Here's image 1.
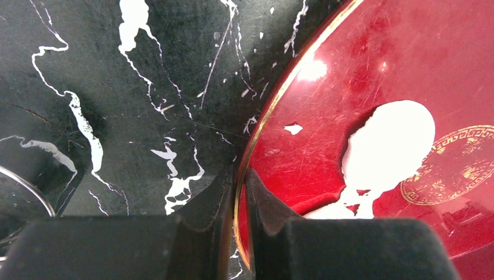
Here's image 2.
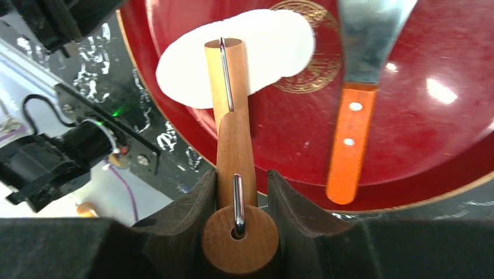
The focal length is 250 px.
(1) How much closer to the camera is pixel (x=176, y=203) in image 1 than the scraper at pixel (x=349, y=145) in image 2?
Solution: 1.3 inches
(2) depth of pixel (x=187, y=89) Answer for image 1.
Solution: about 4.7 inches
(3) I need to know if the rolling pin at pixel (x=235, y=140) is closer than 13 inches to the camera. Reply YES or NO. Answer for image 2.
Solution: YES
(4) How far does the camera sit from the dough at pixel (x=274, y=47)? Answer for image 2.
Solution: about 7.5 inches
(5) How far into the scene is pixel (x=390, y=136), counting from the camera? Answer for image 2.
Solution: about 7.7 inches
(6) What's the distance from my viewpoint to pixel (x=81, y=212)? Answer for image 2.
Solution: about 26.9 inches
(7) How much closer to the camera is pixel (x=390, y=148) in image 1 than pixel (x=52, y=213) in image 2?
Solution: 19.7 inches
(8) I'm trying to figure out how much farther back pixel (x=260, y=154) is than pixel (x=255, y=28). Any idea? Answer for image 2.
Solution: about 3.3 inches
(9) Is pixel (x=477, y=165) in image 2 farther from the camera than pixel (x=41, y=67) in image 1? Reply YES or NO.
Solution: YES
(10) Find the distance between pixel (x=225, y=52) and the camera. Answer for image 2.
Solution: about 7.2 inches
